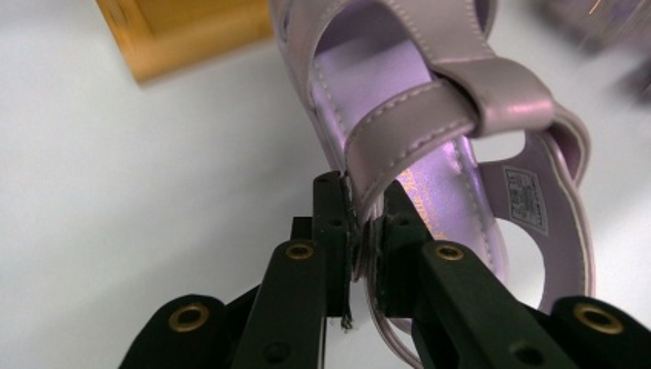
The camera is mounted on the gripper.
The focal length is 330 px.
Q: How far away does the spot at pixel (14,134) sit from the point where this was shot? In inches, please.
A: ~6.8 in
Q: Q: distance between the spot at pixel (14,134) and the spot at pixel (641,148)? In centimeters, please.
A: ~40.2 cm
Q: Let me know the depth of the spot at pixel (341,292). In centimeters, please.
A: ~8.1 cm
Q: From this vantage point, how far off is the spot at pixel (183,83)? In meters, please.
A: ~0.197 m
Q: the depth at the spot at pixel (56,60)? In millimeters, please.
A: ~188 mm
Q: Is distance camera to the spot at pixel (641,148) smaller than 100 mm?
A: no
